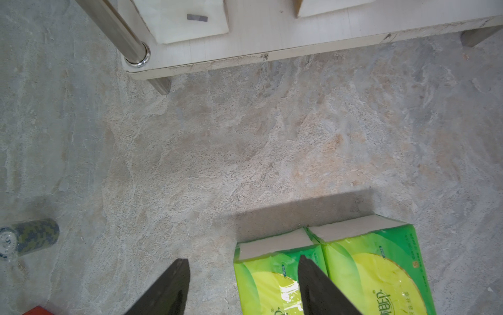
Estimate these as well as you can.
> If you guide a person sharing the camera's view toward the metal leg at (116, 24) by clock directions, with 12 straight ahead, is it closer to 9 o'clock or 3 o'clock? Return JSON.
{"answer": "9 o'clock"}
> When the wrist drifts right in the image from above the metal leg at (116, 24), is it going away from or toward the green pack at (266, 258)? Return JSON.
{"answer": "toward"}
